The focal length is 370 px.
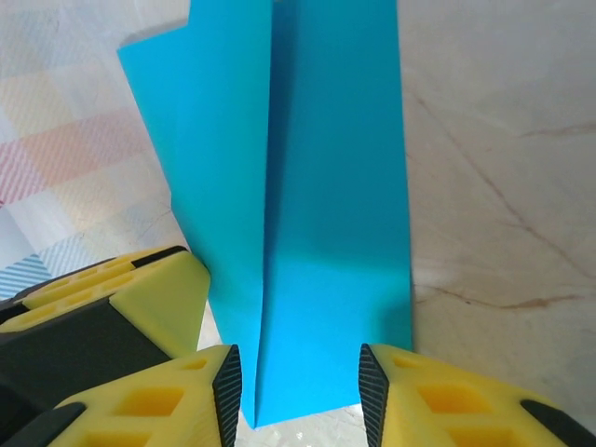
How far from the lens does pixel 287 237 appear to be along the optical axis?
102 millimetres

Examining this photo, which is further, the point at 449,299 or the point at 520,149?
the point at 449,299

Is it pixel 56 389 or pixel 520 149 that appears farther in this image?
pixel 56 389

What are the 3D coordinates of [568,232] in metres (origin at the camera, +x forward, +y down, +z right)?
(0.056, 0.001, 0.042)

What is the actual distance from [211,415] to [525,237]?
6.5cm

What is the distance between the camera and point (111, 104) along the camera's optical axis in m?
0.139

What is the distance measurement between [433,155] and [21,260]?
70.5 centimetres

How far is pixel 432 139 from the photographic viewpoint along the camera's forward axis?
63 millimetres

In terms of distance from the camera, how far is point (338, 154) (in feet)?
0.255

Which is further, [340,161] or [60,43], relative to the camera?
[60,43]

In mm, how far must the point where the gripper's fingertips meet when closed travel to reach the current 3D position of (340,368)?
29

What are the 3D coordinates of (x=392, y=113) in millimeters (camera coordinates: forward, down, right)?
(65, -20, 18)

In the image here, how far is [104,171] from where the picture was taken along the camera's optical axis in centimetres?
17.9

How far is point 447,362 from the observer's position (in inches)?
3.41

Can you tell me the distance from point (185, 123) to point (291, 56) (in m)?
0.046

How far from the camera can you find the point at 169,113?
11.1 cm

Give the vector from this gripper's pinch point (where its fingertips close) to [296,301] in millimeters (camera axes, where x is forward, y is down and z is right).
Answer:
(21, -11, -1)

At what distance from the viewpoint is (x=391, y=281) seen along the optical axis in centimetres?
8.5

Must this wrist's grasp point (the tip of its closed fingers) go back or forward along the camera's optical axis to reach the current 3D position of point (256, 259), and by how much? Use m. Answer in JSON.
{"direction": "forward", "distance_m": 0.023}

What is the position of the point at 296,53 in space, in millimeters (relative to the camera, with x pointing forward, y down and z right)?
(72, -34, 1)

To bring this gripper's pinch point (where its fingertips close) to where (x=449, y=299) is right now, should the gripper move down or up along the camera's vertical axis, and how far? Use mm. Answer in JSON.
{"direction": "up", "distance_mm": 19}

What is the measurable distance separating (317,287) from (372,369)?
30 mm

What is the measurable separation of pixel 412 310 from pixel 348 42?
0.195 ft

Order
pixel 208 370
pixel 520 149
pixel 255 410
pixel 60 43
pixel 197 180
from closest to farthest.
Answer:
1. pixel 520 149
2. pixel 208 370
3. pixel 197 180
4. pixel 60 43
5. pixel 255 410

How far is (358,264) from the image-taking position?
0.089 meters

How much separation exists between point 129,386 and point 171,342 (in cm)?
4.8

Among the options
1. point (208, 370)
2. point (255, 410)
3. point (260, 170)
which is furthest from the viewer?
point (255, 410)
